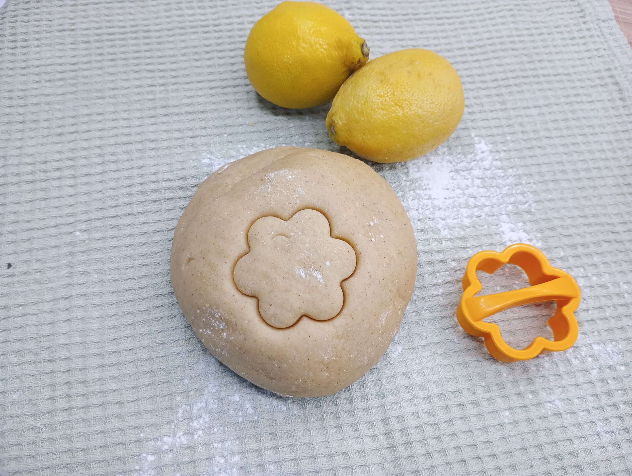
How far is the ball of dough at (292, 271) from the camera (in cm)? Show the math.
Opposite edges: (292, 147), (292, 397)
True size across the line of sight: about 12.8 cm
Size in the image = 397 - 147 = 250 px
Focal length: about 510 px
Depth = focal length * true size / size in the image = 510 * 12.8 / 250 = 26.1 cm
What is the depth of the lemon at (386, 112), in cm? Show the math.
Opposite edges: (329, 109), (464, 108)
True size across the line of sight: about 7.9 cm
Size in the image = sqrt((464 - 329)^2 + (109 - 108)^2) = 135 px
Depth = focal length * true size / size in the image = 510 * 7.9 / 135 = 29.8 cm
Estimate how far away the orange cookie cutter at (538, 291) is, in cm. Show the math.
Opposite edges: (458, 304), (579, 304)
True size across the line of sight: about 6.3 cm
Size in the image = 579 - 458 = 121 px
Depth = focal length * true size / size in the image = 510 * 6.3 / 121 = 26.6 cm
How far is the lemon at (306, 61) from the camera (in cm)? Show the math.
Opposite edges: (244, 53), (369, 53)
True size across the line of sight: about 7.7 cm
Size in the image = 369 - 244 = 125 px
Depth = focal length * true size / size in the image = 510 * 7.7 / 125 = 31.4 cm
